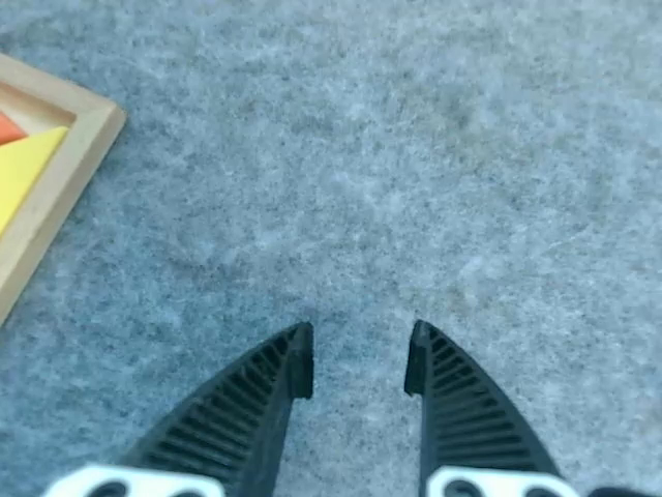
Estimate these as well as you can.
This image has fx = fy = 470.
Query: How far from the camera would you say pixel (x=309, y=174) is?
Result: 15.4 cm
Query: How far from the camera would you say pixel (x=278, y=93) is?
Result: 16.0 cm
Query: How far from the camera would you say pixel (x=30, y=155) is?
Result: 14.5 cm
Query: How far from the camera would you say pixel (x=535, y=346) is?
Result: 14.3 cm
